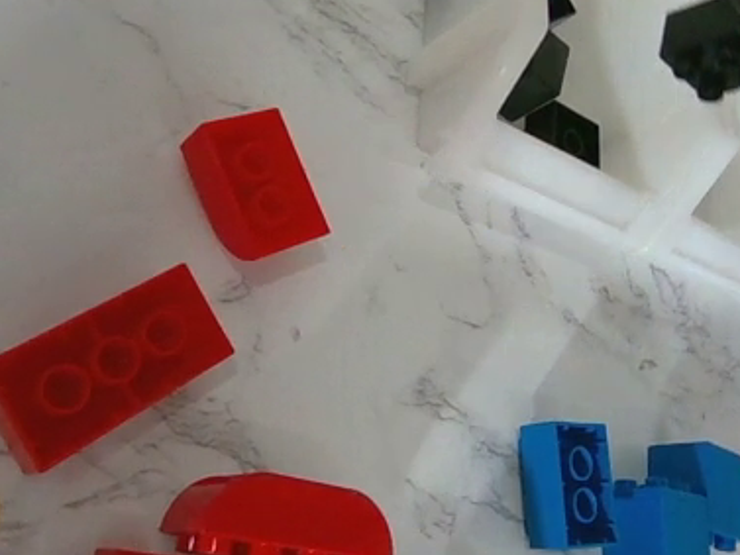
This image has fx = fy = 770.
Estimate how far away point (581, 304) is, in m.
0.369
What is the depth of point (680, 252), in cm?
36.5
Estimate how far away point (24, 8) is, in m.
0.248
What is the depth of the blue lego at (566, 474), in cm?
29.0
